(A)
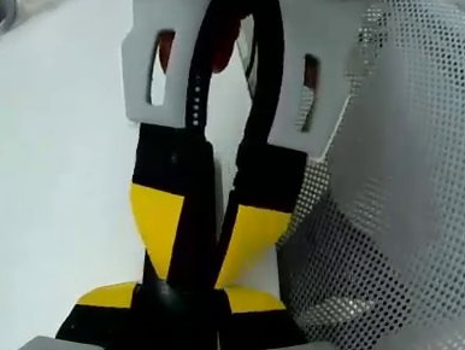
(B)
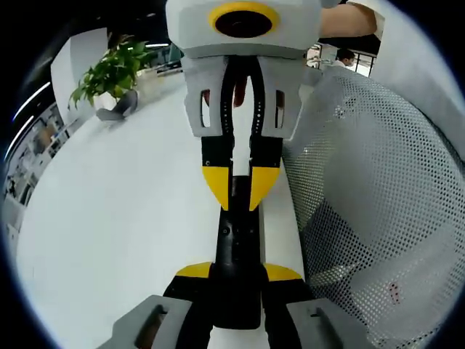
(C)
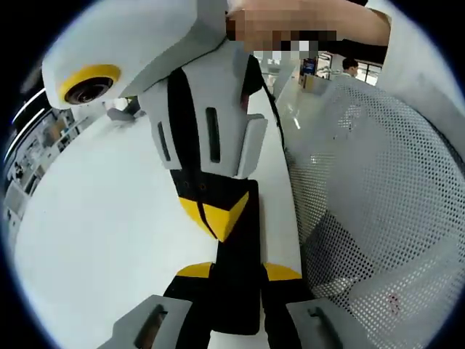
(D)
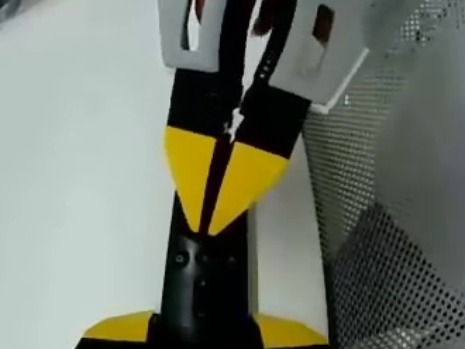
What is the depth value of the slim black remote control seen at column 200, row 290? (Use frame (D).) 0.112 meters
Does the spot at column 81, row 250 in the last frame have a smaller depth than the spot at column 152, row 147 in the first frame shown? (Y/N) N
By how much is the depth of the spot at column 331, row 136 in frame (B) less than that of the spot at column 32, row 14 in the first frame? 0.182 meters
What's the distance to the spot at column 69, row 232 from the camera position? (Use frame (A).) 0.131 meters
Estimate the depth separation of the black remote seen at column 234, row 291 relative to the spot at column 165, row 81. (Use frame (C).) 0.027 meters
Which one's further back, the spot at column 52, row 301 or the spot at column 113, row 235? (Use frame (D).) the spot at column 113, row 235
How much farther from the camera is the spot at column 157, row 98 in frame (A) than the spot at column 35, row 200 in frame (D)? 0.052 meters
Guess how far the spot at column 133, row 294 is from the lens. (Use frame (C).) 0.095 meters
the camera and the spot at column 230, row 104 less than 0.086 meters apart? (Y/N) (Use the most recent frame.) N
